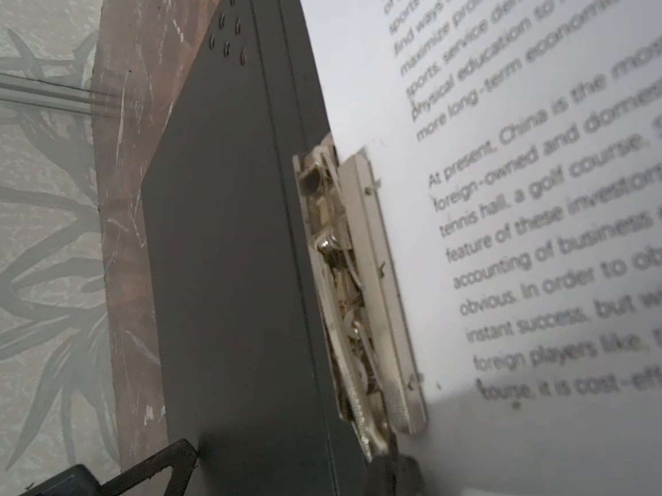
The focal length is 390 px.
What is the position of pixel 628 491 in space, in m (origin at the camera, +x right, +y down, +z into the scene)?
(0.048, 0.037, 0.056)

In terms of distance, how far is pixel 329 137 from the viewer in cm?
12.2

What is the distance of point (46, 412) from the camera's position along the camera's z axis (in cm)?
60.3

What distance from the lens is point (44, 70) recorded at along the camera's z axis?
678 mm

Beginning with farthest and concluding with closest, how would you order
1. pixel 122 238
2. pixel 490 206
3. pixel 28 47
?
pixel 28 47
pixel 122 238
pixel 490 206

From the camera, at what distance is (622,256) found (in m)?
0.06

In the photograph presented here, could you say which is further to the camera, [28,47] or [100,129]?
[28,47]

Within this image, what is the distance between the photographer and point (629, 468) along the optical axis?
5.5cm

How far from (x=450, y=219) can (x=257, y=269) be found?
105 millimetres

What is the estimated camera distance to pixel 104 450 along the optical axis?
0.62 meters

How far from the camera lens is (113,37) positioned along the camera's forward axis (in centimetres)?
47.9

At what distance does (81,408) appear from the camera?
62.3cm

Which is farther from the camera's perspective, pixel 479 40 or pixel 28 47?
pixel 28 47

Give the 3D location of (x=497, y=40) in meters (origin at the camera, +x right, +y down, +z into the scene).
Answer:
(0.033, -0.038, 0.073)

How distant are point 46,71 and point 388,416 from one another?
794mm

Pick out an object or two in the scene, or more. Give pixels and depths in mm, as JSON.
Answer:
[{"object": "metal spine clip", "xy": [359, 295], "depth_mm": 107}]

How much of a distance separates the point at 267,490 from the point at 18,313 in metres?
0.61

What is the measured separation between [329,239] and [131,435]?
45.6 centimetres
